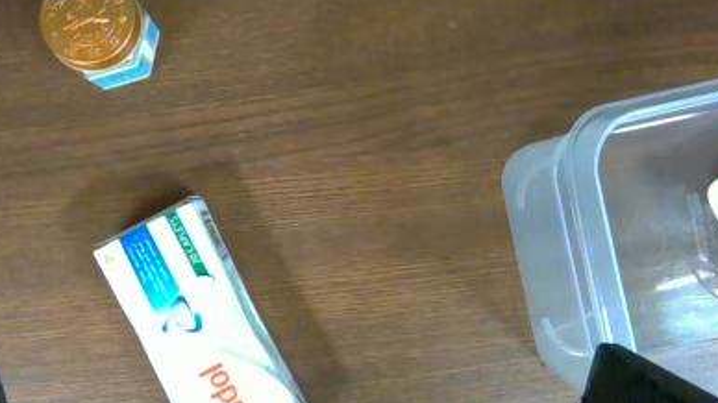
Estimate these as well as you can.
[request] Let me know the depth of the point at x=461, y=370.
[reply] roughly 30.1cm
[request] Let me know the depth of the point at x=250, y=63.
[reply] roughly 28.6cm
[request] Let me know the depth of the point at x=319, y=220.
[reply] roughly 29.1cm
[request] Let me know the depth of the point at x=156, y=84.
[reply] roughly 28.0cm
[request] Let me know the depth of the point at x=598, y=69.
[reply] roughly 30.9cm
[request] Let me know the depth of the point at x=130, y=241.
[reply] roughly 24.6cm
